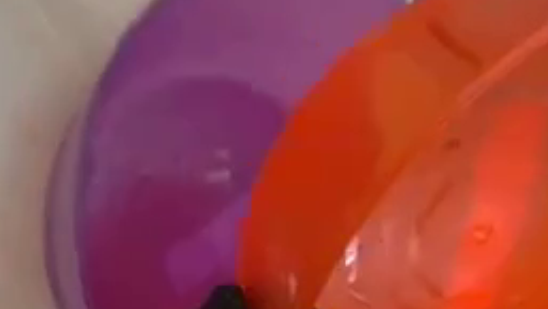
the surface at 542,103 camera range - 13.3 centimetres.
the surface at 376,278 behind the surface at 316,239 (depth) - 4.5 centimetres.
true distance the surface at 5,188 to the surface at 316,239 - 9.1 centimetres.
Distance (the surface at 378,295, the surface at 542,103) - 4.6 centimetres.
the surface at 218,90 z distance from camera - 18.6 centimetres.
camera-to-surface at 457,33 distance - 9.1 centimetres.
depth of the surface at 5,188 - 15.1 centimetres.
